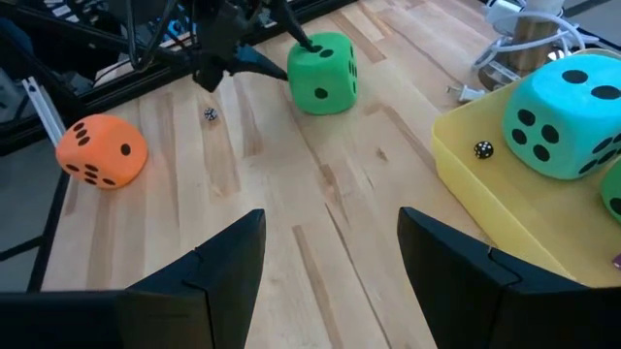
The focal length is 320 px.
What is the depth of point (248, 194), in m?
0.391
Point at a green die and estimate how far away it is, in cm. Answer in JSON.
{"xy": [322, 69], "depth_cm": 37.9}
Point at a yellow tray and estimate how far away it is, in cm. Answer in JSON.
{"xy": [541, 214], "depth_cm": 28.6}
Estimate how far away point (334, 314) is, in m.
0.282
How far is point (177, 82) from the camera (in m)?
0.603
